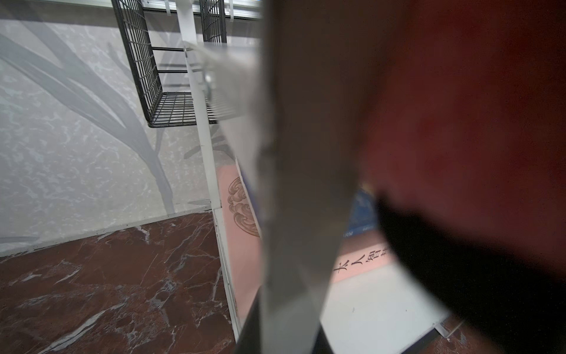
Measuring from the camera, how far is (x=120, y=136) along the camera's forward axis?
37.4 centimetres

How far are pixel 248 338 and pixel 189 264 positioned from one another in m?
0.380

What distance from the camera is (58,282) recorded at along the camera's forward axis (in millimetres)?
339

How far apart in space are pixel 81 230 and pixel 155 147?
0.787 ft

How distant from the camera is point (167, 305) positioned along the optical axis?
1.068ft

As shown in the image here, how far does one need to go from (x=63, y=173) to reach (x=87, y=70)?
189 mm

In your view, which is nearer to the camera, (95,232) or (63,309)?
(63,309)

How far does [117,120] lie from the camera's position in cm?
36.0

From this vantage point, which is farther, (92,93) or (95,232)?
(95,232)

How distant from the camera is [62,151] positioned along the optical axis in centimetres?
34.9

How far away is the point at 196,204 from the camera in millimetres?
508

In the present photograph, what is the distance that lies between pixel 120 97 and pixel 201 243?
295mm

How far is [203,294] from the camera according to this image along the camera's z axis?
34.2 centimetres

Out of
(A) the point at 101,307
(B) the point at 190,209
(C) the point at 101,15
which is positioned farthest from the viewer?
(B) the point at 190,209

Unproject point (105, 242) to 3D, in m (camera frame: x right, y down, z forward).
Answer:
(-0.362, 0.127, 0.404)

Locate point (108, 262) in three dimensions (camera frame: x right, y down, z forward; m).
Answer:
(-0.328, 0.152, 0.374)

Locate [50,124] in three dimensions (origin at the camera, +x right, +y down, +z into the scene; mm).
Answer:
(-383, -80, 325)

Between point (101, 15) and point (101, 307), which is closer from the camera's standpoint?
point (101, 15)

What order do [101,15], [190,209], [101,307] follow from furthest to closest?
[190,209], [101,307], [101,15]

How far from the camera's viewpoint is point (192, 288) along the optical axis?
0.349 meters

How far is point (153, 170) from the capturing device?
0.431m

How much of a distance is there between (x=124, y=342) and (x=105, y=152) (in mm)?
303
